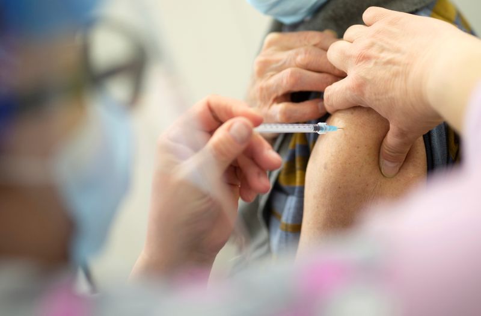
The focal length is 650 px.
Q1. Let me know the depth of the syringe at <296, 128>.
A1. around 63.1 centimetres

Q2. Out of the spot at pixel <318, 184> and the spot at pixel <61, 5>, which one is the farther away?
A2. the spot at pixel <318, 184>

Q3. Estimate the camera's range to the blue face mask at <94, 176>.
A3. around 43.1 centimetres

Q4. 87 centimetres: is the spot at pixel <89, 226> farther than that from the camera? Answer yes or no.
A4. no

